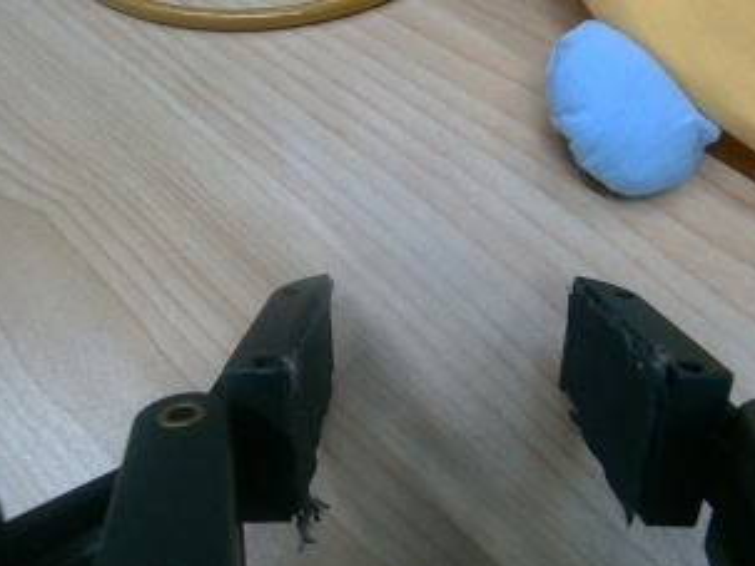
Q1. After mirroring the image top-to-bottom, is the blue ear on the right or left side?
A1. Right

Q2. To slide the blue ear away from the centre of the photo, which side of it should I push, left or right?
A2. Left

